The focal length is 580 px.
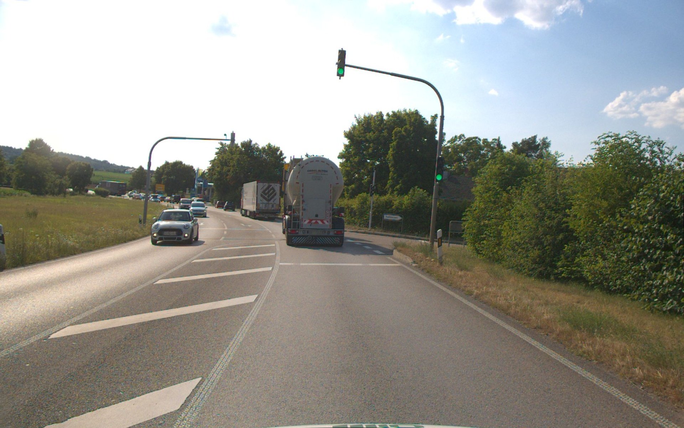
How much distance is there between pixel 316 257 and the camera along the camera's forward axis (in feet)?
62.3

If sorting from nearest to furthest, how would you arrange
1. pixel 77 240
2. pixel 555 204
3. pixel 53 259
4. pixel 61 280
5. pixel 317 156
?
1. pixel 61 280
2. pixel 555 204
3. pixel 53 259
4. pixel 77 240
5. pixel 317 156

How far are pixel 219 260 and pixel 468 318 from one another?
10.5 m

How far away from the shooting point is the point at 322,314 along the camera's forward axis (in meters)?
8.62

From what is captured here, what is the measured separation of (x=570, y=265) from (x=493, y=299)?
172 inches

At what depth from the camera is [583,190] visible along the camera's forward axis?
14.4 m

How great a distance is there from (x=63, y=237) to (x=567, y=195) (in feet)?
55.3

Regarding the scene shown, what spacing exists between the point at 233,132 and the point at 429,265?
23396 millimetres

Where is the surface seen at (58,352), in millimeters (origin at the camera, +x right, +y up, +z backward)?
(-3083, -1437, -6127)

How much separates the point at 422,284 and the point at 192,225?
51.1 ft

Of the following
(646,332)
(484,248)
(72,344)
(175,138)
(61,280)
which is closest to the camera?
(72,344)

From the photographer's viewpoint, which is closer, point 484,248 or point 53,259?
point 53,259

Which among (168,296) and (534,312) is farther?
(168,296)

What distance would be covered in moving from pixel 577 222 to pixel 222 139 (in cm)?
2706

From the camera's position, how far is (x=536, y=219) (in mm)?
15328

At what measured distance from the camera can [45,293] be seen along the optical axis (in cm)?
1015

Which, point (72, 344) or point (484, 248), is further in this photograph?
point (484, 248)

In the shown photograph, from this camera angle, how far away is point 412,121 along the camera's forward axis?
4903cm

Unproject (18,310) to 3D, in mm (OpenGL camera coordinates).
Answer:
(-4885, -1413, -8531)

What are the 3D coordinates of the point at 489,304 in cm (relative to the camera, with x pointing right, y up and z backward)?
(245, -154, -992)

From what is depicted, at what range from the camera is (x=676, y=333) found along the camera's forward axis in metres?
7.71

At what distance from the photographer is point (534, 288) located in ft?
39.0

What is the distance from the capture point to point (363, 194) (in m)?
47.5
